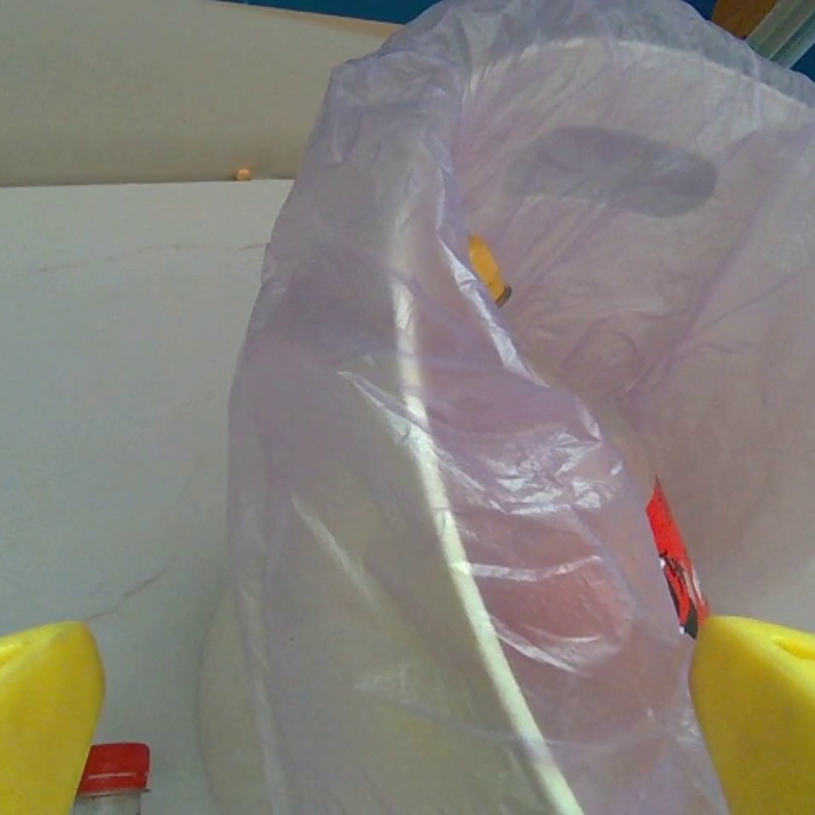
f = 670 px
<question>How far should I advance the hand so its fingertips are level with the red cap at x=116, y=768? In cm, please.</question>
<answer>About 10.9 cm.</answer>
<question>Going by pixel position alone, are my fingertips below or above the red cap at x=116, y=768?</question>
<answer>The fingertips appear above the red cap at x=116, y=768 in the picture.</answer>
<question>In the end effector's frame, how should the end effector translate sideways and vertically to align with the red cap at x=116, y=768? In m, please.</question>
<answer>It's 0.111 m to the left and 0.178 m down.</answer>
